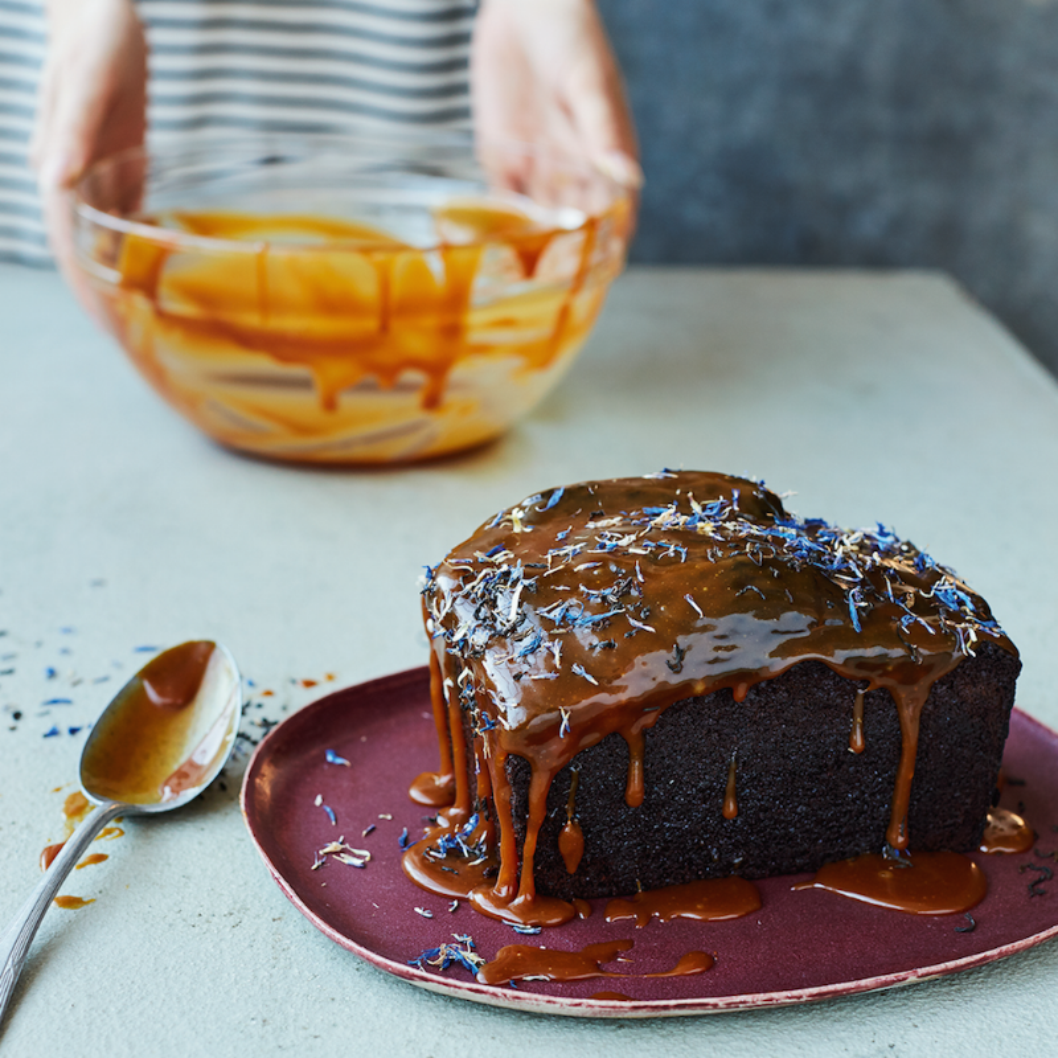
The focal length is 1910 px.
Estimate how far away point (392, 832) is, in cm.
62.2
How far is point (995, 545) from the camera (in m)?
0.861
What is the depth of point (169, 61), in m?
1.150
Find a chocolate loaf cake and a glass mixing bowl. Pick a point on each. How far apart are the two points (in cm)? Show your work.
Chocolate loaf cake: at (697, 693), depth ≈ 58.2 cm
Glass mixing bowl: at (351, 286), depth ≈ 82.7 cm
Difference across the image ≈ 20.1 cm
Depth difference = 82.7 − 58.2 = 24.5 cm
Straight-line distance = √(difference across the image² + depth difference²) = √(20.1² + 24.5²) = 31.7 cm
